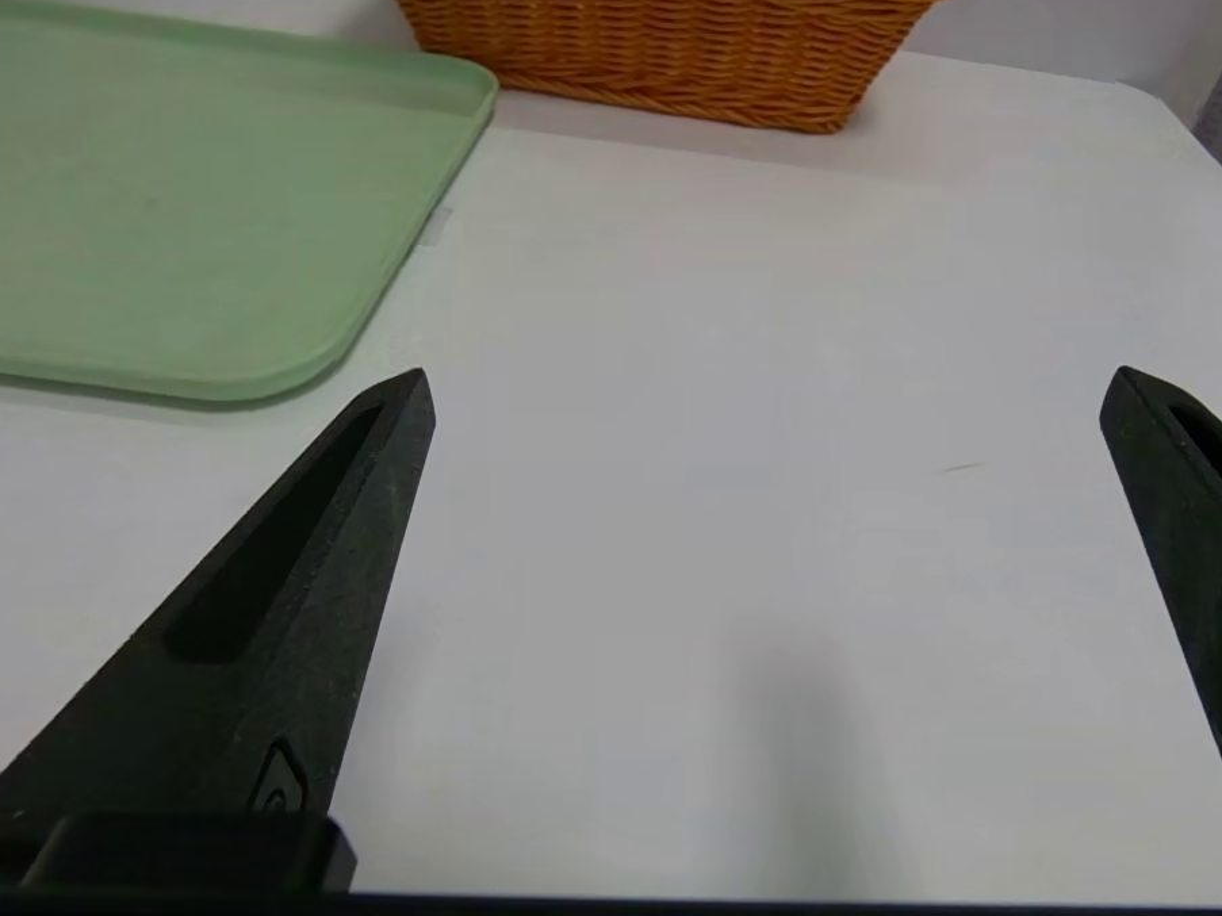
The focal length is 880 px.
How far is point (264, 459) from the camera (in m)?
0.245
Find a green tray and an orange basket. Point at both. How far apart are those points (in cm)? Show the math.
Green tray: pixel (131, 190), depth ≈ 33.5 cm
Orange basket: pixel (727, 31), depth ≈ 41.2 cm
Difference in the image plane ≈ 25.1 cm
Depth difference = 41.2 - 33.5 = 7.7 cm
Distance = sqrt(difference in the image plane^2 + depth difference^2) = sqrt(25.1^2 + 7.7^2) = 26.3 cm
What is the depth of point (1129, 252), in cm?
40.2
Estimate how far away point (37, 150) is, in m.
0.347
